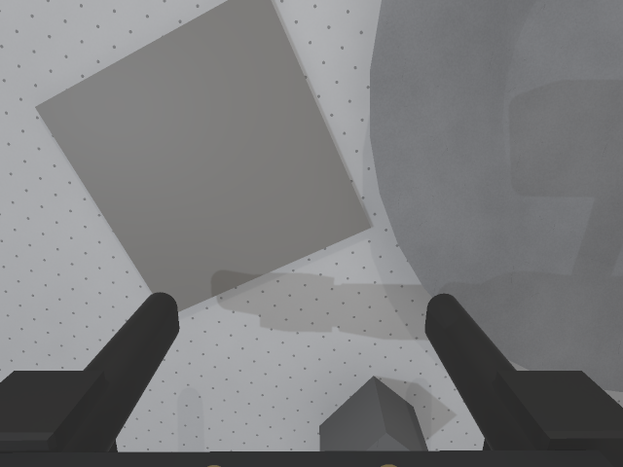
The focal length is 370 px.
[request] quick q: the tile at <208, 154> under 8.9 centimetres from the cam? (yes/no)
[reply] No.
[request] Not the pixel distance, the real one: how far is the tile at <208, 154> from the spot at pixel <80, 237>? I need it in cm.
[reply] 7.5
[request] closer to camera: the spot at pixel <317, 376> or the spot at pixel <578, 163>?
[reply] spot at pixel <578, 163>
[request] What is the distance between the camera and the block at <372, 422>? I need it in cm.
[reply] 16.9
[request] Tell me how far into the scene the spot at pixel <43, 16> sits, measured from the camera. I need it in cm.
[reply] 15.0
